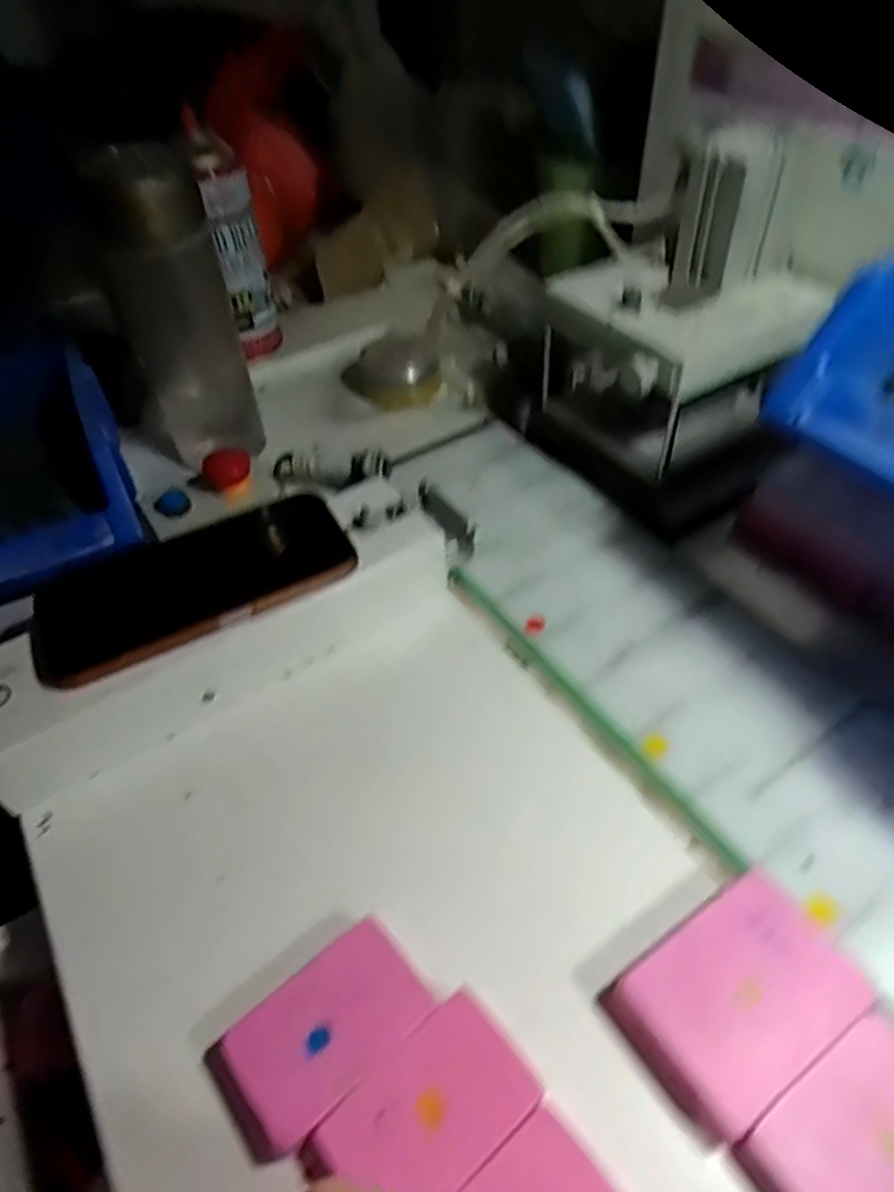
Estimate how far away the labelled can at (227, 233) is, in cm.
57.9
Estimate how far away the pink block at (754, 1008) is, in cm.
27.0
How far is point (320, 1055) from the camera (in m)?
0.262
